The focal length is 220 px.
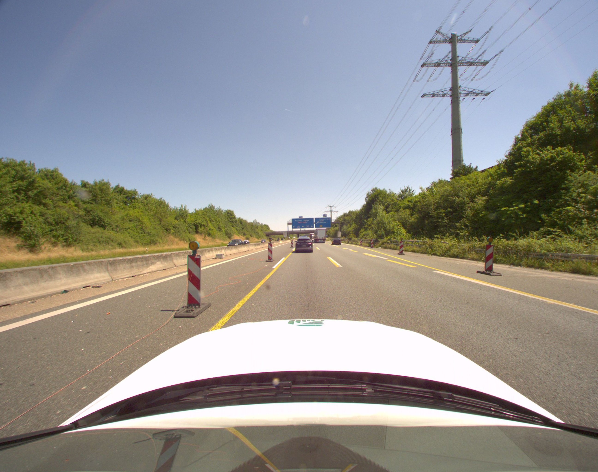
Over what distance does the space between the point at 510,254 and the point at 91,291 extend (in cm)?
1878

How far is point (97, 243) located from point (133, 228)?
10162 mm

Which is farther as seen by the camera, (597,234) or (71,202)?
(71,202)

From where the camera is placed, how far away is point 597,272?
852 centimetres

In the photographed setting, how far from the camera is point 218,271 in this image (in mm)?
10244

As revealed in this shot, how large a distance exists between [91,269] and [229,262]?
7148mm

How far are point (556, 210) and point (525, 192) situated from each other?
3668mm

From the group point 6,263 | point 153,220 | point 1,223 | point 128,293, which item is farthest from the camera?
point 153,220

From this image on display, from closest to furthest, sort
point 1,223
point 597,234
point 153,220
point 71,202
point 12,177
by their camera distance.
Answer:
point 597,234 < point 1,223 < point 12,177 < point 71,202 < point 153,220

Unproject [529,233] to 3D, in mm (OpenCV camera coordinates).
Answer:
(14786, -89, 14638)

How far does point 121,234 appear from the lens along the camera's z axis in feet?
121

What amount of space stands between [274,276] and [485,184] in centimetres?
2586

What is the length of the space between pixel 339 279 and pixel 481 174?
27061mm

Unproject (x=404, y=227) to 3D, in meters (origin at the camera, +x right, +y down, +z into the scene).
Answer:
(13.60, -0.92, 30.15)

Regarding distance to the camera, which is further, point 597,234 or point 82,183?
point 82,183

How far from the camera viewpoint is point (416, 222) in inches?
1194

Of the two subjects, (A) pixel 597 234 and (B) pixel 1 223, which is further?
(B) pixel 1 223

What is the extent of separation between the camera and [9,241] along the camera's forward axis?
22.9 m

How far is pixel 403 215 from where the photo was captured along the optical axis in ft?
111

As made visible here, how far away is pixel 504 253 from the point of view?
41.8ft

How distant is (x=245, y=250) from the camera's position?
26.9 metres

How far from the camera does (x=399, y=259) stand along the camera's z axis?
1497 centimetres

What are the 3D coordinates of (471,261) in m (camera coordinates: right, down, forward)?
(10.18, 1.62, 13.51)
